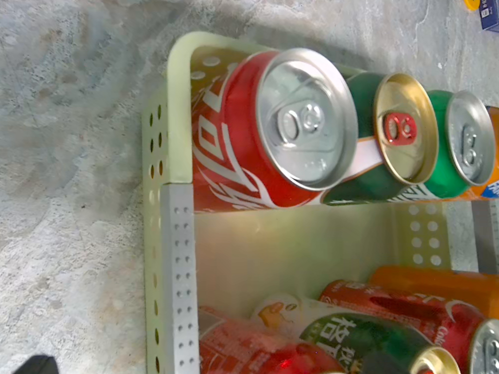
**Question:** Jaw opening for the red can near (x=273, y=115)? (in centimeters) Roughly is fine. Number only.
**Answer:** 7

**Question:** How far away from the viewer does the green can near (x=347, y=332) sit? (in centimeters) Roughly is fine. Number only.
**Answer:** 17

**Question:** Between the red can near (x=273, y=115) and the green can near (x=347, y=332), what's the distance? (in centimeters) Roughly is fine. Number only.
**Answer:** 12

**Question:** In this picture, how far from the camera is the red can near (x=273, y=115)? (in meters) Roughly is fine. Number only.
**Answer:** 0.13

